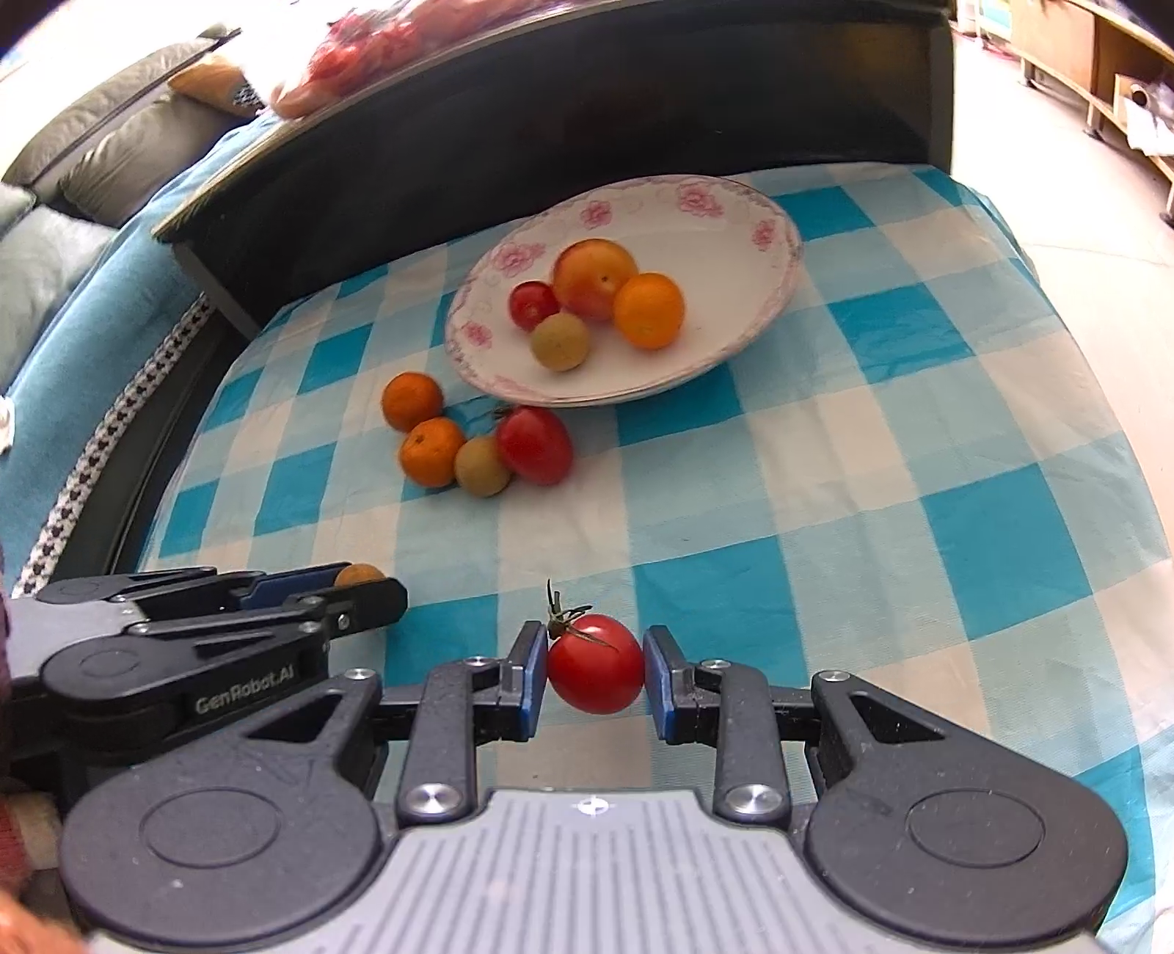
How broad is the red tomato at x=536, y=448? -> about 3.5 centimetres
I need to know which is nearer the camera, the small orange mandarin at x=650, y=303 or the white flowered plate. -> the small orange mandarin
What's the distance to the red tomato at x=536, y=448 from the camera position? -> about 21.7 centimetres
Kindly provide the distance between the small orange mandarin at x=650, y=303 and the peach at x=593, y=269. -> about 3.6 centimetres
